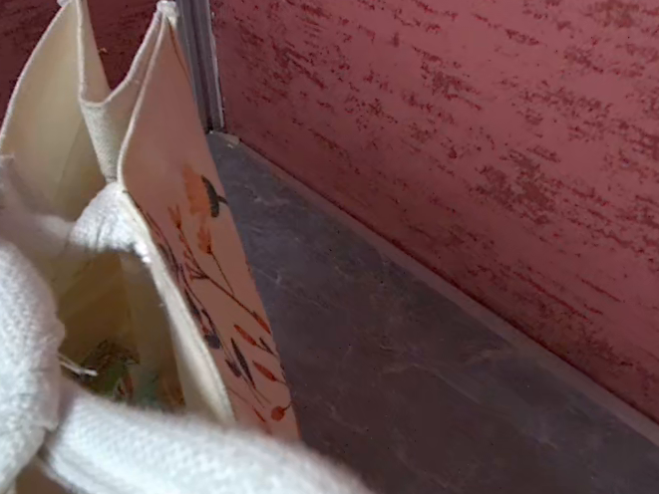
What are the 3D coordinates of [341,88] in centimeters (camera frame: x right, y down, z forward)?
(1.3, -14.0, 62.1)

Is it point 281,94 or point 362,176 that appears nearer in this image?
point 362,176

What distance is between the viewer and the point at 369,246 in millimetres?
635

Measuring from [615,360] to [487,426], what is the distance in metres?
0.116

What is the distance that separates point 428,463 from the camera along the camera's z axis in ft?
1.521

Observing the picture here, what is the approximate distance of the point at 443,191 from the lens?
1.881ft

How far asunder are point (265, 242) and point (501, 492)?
30.6 cm

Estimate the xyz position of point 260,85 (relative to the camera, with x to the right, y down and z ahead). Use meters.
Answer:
(-0.072, -0.165, 0.728)

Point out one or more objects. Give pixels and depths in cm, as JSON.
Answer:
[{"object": "knot", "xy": [1, 304], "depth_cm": 12.8}]

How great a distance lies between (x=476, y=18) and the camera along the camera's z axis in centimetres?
46.6

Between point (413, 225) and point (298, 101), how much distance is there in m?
0.173

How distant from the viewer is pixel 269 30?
2.201 ft

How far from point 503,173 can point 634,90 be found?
5.09 inches

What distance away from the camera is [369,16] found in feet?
1.807

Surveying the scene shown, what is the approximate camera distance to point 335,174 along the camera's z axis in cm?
69.2

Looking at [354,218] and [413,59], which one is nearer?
[413,59]

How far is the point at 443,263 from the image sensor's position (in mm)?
617
